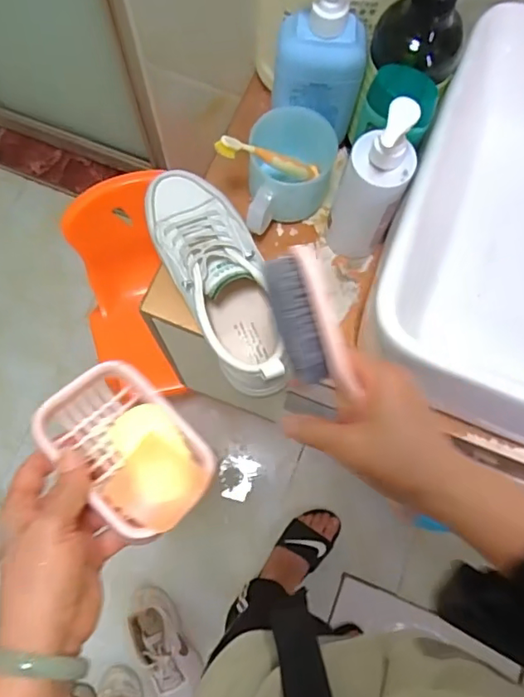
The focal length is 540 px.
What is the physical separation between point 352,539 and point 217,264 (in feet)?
2.956

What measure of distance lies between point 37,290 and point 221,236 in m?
0.933

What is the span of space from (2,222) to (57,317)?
25.4cm

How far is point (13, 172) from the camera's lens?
1298mm

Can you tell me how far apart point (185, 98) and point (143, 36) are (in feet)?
0.358

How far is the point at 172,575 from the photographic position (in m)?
1.226

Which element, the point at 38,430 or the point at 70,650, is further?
the point at 38,430

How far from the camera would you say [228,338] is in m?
0.527

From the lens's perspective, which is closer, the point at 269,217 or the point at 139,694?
the point at 269,217

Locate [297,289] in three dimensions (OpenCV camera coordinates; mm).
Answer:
(21, -36, 330)

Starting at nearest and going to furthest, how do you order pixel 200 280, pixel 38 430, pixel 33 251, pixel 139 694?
pixel 38 430 → pixel 200 280 → pixel 139 694 → pixel 33 251

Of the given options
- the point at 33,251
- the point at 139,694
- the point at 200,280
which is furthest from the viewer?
the point at 33,251

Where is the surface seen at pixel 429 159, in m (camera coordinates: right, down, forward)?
(0.140, -0.159, 0.455)

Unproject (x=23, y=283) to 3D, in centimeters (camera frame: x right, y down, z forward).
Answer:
(-56.7, -15.5, 128.9)

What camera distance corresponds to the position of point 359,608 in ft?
3.787

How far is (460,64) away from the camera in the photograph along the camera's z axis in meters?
0.482

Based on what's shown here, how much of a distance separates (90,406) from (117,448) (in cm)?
3.7

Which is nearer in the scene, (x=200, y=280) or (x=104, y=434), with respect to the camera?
(x=104, y=434)

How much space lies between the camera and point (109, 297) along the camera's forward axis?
1020 millimetres

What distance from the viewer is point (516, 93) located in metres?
0.530

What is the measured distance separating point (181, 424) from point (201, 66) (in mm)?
639

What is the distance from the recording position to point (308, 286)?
327 millimetres
